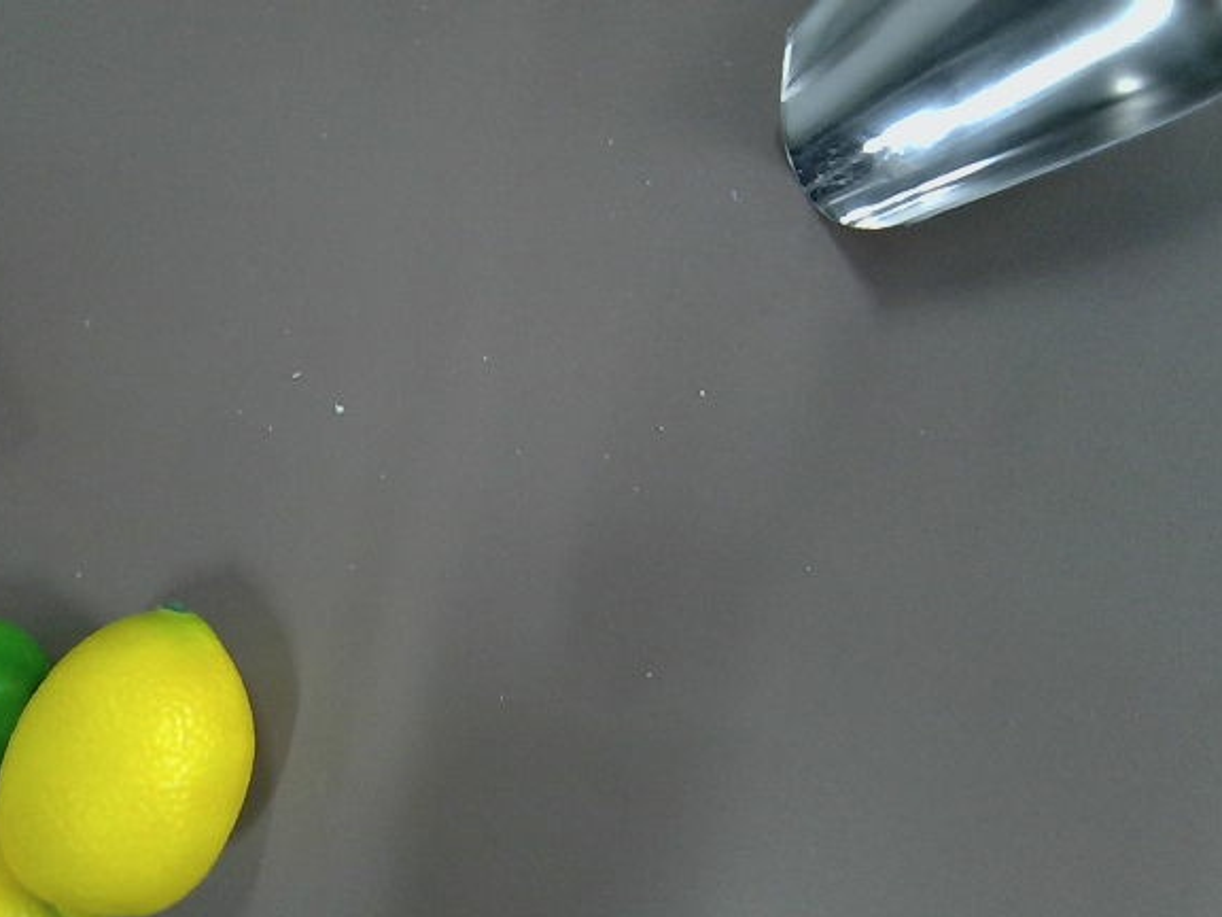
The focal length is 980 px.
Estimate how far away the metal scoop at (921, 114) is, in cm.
25.8
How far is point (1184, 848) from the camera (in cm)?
26.8
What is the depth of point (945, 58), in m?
0.28
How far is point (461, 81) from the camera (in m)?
0.33
